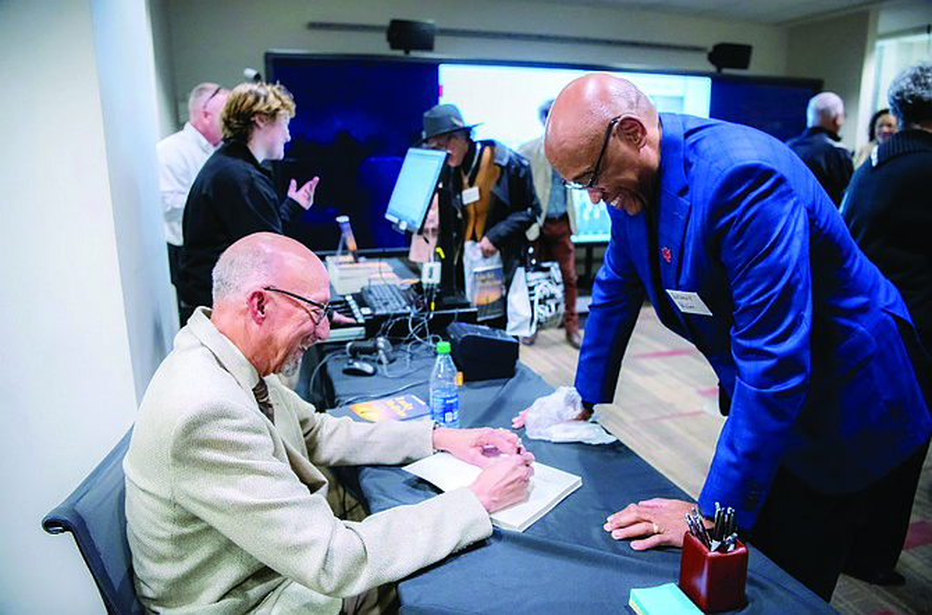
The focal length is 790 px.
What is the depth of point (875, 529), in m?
2.329
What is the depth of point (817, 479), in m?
1.631
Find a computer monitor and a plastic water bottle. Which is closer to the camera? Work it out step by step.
Computer monitor: pixel (415, 188), depth ≈ 272.3 cm
Plastic water bottle: pixel (444, 388), depth ≈ 185.2 cm
Compare the depths: 185.2 < 272.3
Closer: plastic water bottle
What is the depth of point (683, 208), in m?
1.500
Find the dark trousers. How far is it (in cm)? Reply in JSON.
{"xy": [565, 260], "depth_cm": 466.5}
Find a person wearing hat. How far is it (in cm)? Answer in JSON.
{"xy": [484, 188], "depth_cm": 357.2}
